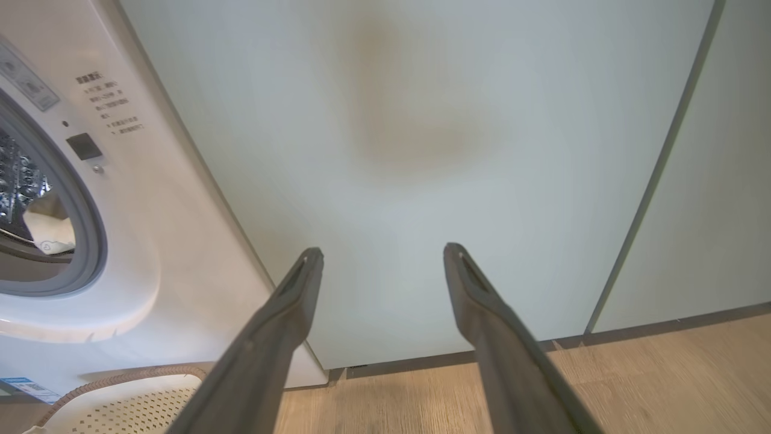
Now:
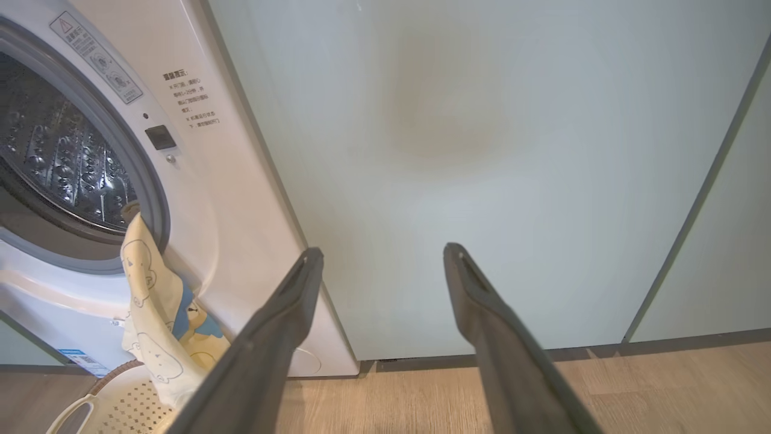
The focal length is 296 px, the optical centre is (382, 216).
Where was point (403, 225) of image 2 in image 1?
[356, 230]
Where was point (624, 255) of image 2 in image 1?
[581, 249]
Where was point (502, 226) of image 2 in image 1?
[458, 226]
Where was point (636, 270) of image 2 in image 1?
[593, 263]
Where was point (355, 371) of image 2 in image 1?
[324, 380]
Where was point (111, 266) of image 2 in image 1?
[49, 286]
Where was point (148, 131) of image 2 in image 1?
[70, 140]
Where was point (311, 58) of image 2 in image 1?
[238, 55]
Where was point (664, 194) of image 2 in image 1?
[614, 188]
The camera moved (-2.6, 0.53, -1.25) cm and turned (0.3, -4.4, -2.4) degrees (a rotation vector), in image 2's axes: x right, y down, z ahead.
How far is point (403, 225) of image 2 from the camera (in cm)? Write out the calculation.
Same point in image 1: (356, 230)
Lens distortion: small
Without the rotation = (356, 230) rotated by (-0.3, 4.4, 2.4) degrees = (378, 231)
Parallax in x = 378 - 403 = -25 px
Pixels from centre = 378 - 382 = -4 px
Depth = (focal length × move right - pixels from centre × move ahead) / parallax = (296 × (-2.6) - (-4) × (-1.25)) / (-25) = (-769.6 - 5) / (-25) = -774.6 / (-25) = 31.0 cm
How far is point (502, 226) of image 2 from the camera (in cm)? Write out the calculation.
Same point in image 1: (458, 226)
Lens distortion: small
Without the rotation = (458, 226) rotated by (-0.3, 4.4, 2.4) degrees = (482, 232)
Parallax in x = 482 - 502 = -20 px
Pixels from centre = 482 - 382 = 100 px
Depth = (focal length × move right - pixels from centre × move ahead) / parallax = (296 × (-2.6) - 100 × (-1.25)) / (-20) = (-769.6 - (-125)) / (-20) = -644.6 / (-20) = 32.2 cm
